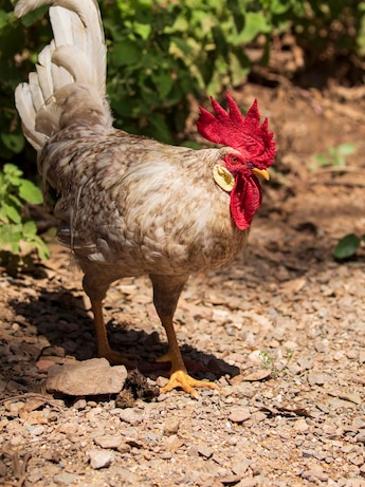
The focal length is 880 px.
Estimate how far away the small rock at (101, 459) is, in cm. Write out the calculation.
Edge pixels: (88, 459), (113, 459)
Physical size: about 10.2 cm
Size in the image = 113 - 88 = 25 px
Depth = focal length * physical size / size in the image = 880 * 10.2 / 25 = 359.0 cm
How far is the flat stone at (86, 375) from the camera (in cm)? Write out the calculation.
Edge pixels: (46, 380), (127, 375)
Physical size: about 37.2 cm
Size in the image = sqrt((127 - 46)^2 + (380 - 375)^2) = 81 px
Depth = focal length * physical size / size in the image = 880 * 37.2 / 81 = 404.1 cm
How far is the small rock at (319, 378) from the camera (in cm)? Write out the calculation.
Edge pixels: (307, 377), (331, 377)
Physical size: about 12.6 cm
Size in the image = 331 - 307 = 24 px
Depth = focal length * physical size / size in the image = 880 * 12.6 / 24 = 462.0 cm
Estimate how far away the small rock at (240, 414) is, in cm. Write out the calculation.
Edge pixels: (228, 416), (250, 416)
Physical size: about 10.6 cm
Size in the image = 250 - 228 = 22 px
Depth = focal length * physical size / size in the image = 880 * 10.6 / 22 = 424.0 cm
